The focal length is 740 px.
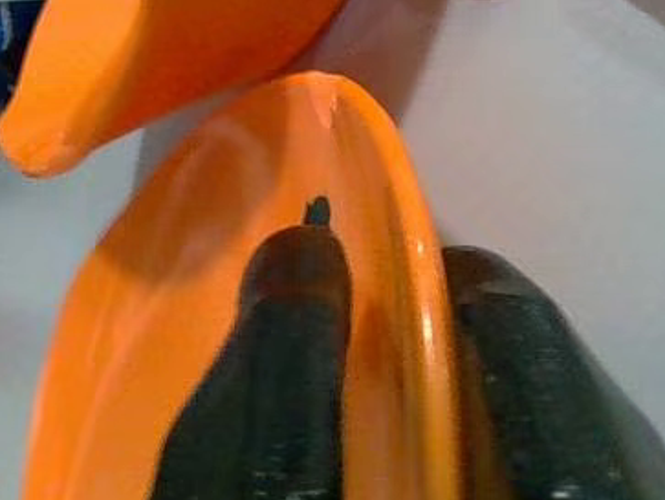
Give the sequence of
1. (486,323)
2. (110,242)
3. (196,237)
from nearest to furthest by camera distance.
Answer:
(486,323) < (196,237) < (110,242)

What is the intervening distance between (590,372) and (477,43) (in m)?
0.087

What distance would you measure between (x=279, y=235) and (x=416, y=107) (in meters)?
0.072

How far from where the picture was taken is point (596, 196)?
0.359ft

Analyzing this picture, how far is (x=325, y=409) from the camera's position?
0.065 m

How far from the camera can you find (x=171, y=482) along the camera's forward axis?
6.3 cm

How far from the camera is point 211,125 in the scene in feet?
0.646

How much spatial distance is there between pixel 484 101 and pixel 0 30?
0.642 metres

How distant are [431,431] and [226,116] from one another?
0.132m

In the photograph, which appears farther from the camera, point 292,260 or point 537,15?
point 537,15

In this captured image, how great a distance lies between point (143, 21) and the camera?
5.54 inches

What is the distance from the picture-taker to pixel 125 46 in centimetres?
14.7

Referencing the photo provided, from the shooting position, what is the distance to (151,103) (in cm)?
17.1

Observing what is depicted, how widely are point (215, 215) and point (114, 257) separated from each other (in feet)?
0.202

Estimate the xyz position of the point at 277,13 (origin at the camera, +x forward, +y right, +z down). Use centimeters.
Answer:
(16.6, -1.3, -5.5)

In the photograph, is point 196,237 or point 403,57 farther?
point 196,237

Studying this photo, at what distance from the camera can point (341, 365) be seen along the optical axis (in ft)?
0.231

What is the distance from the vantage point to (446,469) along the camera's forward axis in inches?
2.85

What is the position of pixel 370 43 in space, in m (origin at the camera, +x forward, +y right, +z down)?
(0.174, 0.009, -0.050)

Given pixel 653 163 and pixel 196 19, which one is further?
pixel 196 19

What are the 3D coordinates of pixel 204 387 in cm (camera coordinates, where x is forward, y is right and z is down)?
(7.0, -1.2, 1.3)

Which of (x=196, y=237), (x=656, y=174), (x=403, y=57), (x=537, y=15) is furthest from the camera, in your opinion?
(x=196, y=237)

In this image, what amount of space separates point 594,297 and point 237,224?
105 millimetres
